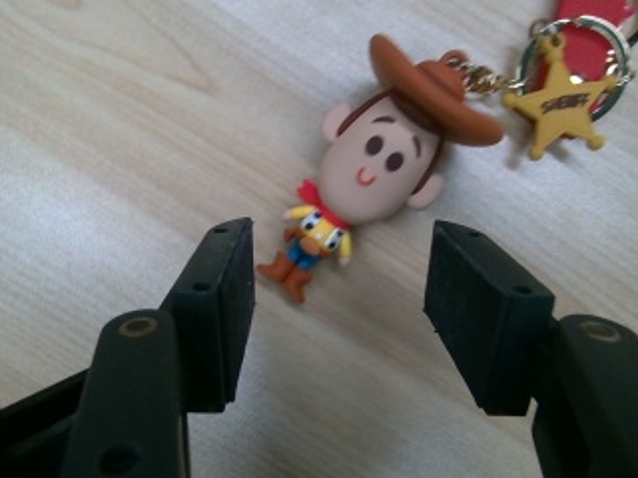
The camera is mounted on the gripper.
The surface at (547, 329) sits 7.1 centimetres from the camera.
Looking at the surface at (206, 146) and the surface at (90, 455), what sits nearer the lens is the surface at (90, 455).
The gold star charm located at (559, 96) lies at roughly 11.9 centimetres from the camera.
From where the picture was taken, the surface at (144, 44) is about 12.9 centimetres away.
In the real scene, the gold star charm located at (559, 96) and the surface at (96, 305) are separated by 14.5 centimetres, point to point.
The estimated depth of the surface at (96, 305) from the camera is 12.7 centimetres.
By my estimate, the surface at (136, 136) is 12.8 centimetres from the camera.
The surface at (140, 245) is at a depth of 12.8 centimetres.
